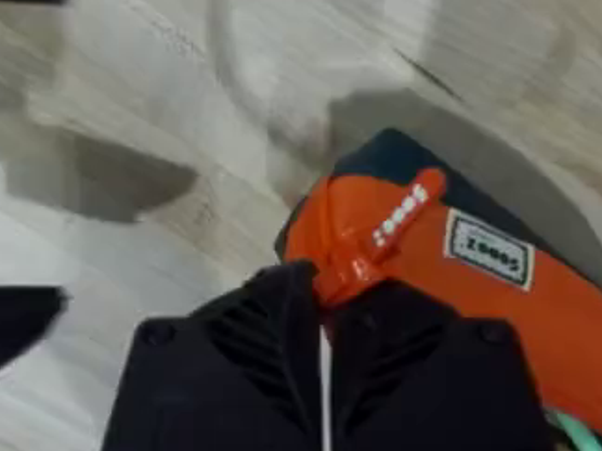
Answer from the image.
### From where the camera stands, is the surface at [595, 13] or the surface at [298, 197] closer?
the surface at [595, 13]

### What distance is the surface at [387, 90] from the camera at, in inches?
11.4 in

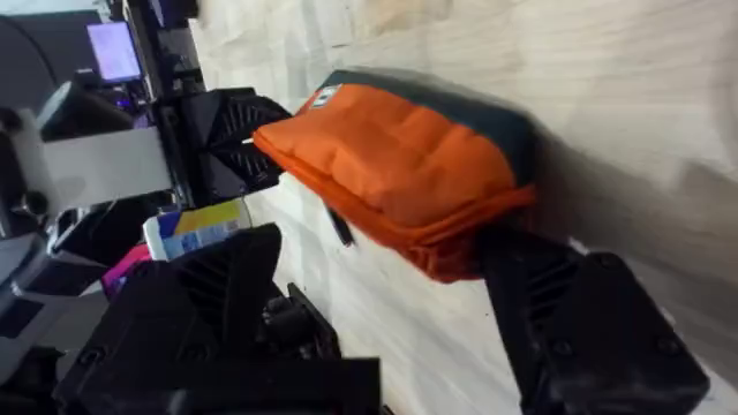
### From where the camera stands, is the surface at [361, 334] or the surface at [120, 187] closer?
the surface at [120, 187]

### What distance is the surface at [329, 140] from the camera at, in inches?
9.0 in

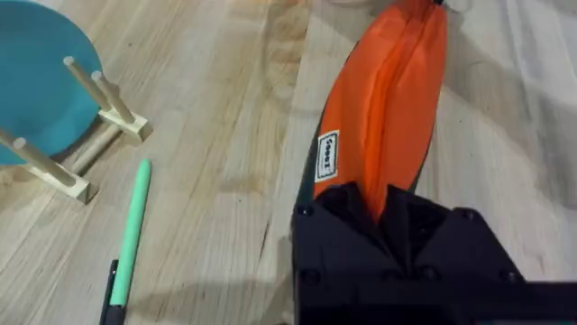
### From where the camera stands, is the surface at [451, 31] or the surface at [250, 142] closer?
the surface at [250, 142]

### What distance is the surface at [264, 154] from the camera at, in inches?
11.2 in

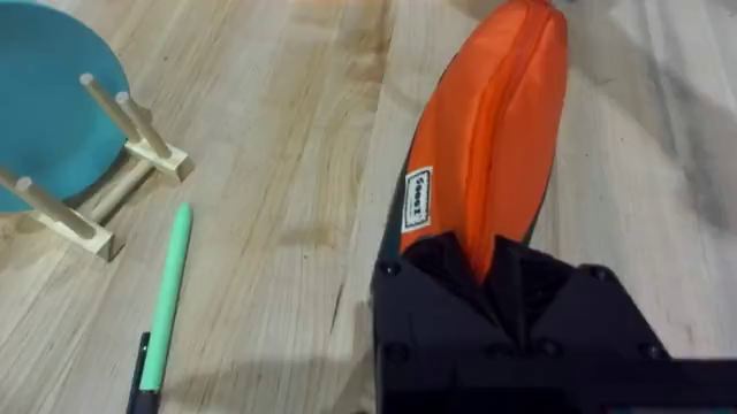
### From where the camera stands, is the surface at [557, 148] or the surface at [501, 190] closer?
the surface at [501, 190]

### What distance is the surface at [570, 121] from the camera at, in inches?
12.7 in

